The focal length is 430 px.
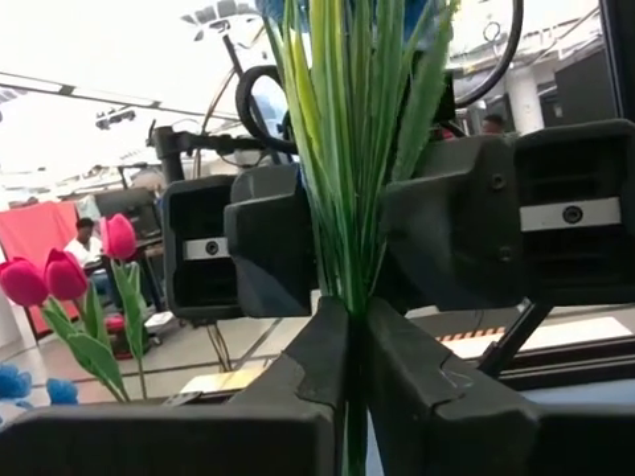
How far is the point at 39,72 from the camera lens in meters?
3.296

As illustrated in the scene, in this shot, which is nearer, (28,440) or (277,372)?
(28,440)

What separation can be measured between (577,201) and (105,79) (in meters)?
4.388

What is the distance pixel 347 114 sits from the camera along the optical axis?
114mm

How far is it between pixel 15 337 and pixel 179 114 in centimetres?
345.2

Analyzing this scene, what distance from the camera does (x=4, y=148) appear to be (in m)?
4.771

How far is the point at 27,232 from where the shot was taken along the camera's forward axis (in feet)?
16.013

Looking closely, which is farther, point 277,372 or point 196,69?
point 196,69

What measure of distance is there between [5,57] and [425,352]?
3984 mm

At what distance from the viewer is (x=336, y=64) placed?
11.3 centimetres

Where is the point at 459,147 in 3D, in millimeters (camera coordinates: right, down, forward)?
(47, -30, 143)

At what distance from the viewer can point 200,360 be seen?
332.2 centimetres

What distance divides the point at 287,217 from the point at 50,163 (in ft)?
18.573

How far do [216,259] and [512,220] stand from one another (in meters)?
0.121

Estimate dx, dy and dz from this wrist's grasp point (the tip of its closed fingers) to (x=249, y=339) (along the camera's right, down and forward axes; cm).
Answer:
(-55.9, 79.5, 333.3)

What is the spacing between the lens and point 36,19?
310.8 cm

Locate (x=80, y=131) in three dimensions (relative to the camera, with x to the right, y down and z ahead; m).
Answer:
(-2.665, -1.194, 4.773)

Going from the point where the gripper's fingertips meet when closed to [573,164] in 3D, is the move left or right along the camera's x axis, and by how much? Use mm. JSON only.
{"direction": "right", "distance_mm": 81}

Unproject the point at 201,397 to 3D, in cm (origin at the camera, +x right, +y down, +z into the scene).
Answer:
(-19.8, 27.3, 72.8)

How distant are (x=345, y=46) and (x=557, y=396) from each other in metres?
0.543

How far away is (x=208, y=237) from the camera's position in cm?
19.2

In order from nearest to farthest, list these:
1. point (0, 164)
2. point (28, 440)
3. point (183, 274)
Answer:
point (28, 440), point (183, 274), point (0, 164)

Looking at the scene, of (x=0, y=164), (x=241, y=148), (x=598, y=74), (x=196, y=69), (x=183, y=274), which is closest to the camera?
(x=183, y=274)

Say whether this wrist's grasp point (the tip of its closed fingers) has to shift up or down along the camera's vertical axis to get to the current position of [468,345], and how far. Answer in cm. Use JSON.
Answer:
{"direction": "down", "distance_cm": 15.0}

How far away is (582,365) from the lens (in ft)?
1.767

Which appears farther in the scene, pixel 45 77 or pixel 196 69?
pixel 196 69

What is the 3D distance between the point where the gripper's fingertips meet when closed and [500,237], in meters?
0.062
